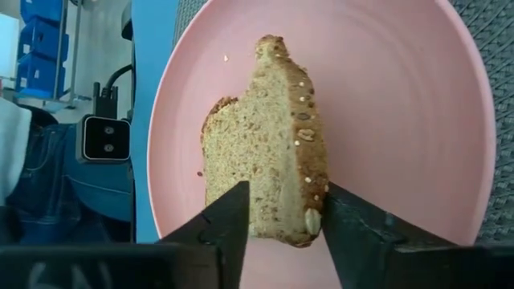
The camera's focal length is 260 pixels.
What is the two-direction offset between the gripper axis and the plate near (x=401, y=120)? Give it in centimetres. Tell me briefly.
It's 5.0 cm to the right and 2.8 cm up.

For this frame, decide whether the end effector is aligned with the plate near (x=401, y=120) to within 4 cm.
nope

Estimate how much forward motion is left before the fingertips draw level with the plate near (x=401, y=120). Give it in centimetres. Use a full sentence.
The plate near (x=401, y=120) lies ahead of the gripper tips, along the gripper axis, by 1.0 cm.

